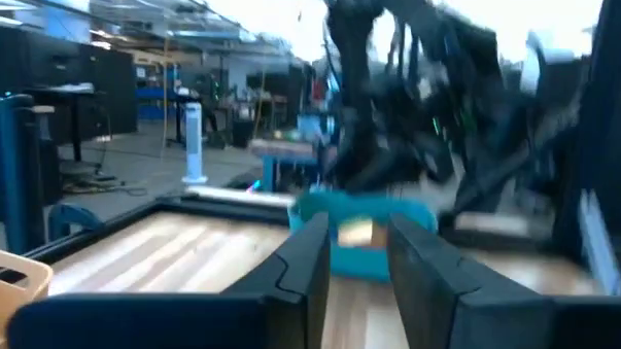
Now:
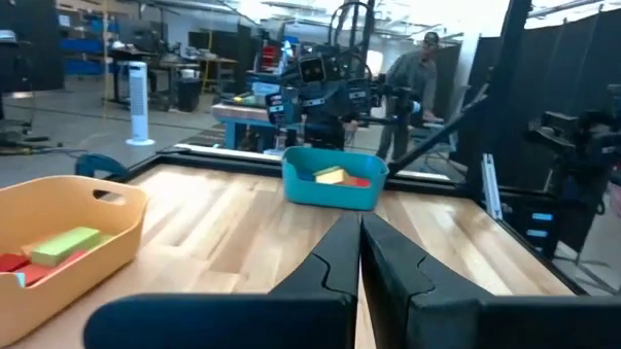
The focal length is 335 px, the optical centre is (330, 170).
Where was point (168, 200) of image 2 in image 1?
[141, 263]
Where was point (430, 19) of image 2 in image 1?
hidden
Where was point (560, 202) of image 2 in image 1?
out of view
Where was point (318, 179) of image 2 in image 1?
[340, 233]
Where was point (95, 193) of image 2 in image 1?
[1, 265]
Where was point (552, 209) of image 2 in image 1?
out of view
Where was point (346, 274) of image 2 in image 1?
on the gripper
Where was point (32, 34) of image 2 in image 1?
[111, 85]
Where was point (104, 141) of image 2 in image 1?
[162, 179]
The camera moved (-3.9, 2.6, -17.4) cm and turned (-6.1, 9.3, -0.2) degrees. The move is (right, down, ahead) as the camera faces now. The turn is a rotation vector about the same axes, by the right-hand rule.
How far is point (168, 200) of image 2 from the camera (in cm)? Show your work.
In image 1: (141, 263)
Lens distortion: small
Corrected for the turn = (141, 263) rotated by (6.1, -9.3, 0.2) degrees = (67, 233)
Shift in x = 67 - 168 = -101 px
Pixels from centre = 67 - 330 = -263 px
Depth = (focal length * move right - pixels from centre * move ahead) / shift = (335 * (-3.9) - (-263) * (-17.4)) / (-101) = (-1306.5 - 4576.2) / (-101) = -5882.7 / (-101) = 58.2 cm
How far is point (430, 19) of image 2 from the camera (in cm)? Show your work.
In image 1: hidden, so can't triangulate
Depth ~ 376.2 cm
